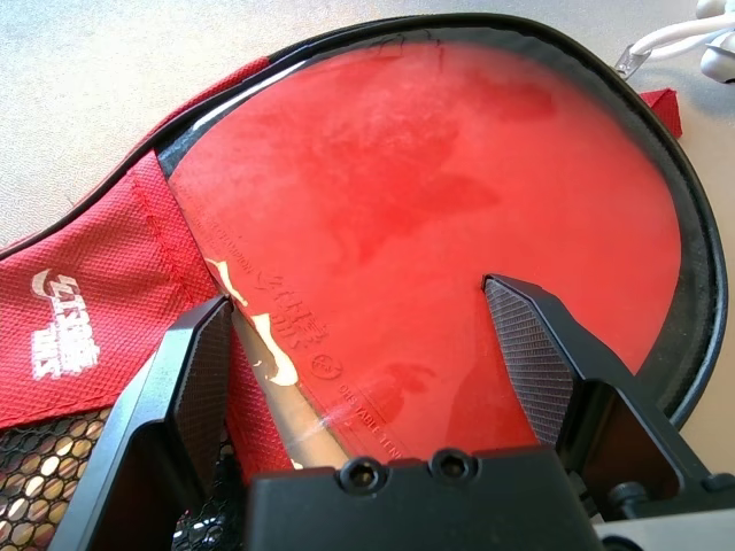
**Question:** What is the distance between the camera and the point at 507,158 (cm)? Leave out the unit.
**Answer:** 14.6

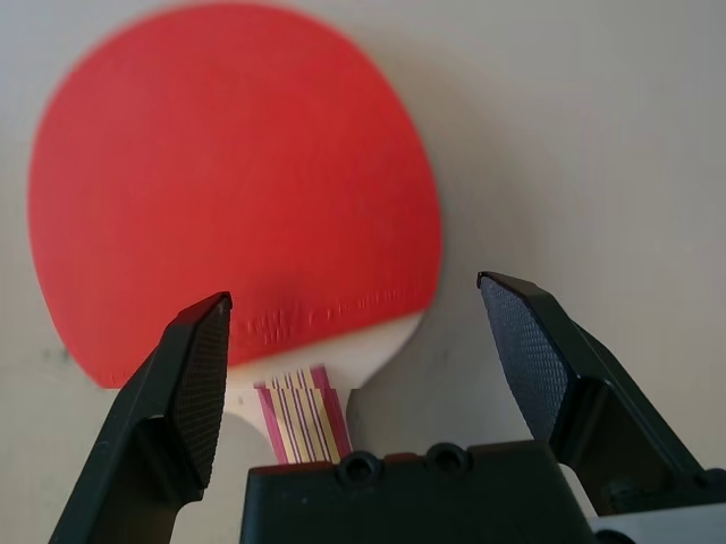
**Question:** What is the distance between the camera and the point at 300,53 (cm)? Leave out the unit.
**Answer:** 17.3

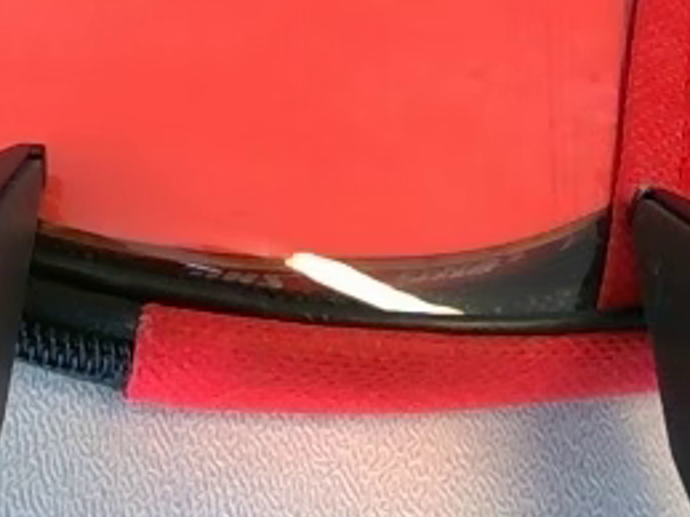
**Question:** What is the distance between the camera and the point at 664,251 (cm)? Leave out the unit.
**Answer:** 11.6

